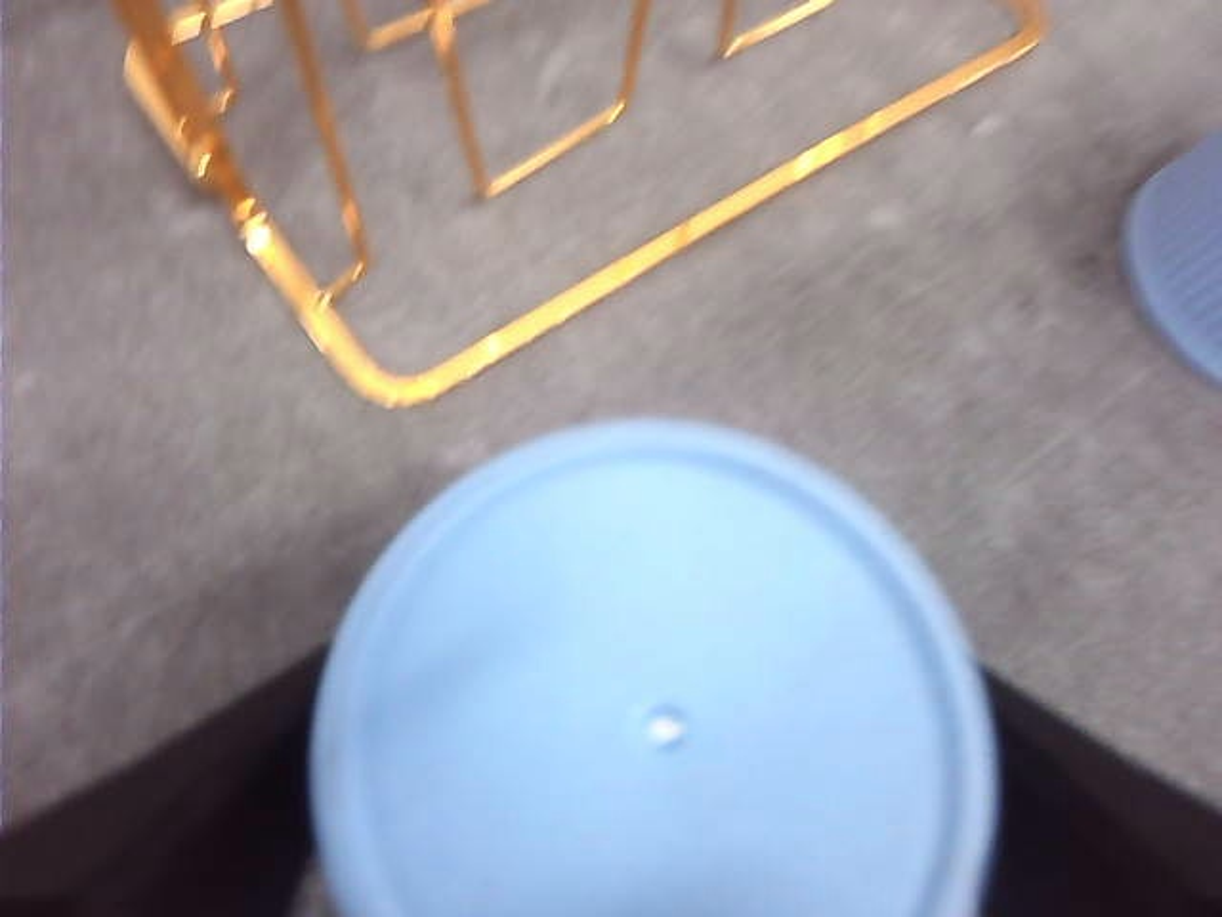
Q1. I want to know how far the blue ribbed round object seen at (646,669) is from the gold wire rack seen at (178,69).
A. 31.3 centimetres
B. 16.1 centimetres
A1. B

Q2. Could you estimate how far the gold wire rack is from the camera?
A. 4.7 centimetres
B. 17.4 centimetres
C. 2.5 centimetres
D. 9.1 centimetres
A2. B

